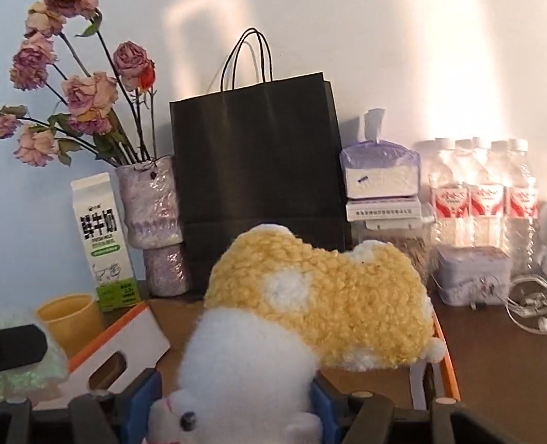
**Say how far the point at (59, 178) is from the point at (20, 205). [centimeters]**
approx. 17.5 centimeters

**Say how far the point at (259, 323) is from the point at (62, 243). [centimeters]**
approx. 86.6 centimeters

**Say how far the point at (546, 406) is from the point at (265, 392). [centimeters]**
approx. 31.9 centimeters

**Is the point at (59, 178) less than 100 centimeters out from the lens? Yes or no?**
yes

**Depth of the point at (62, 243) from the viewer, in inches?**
approx. 32.8 inches

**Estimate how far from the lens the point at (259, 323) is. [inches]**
approx. 5.0 inches

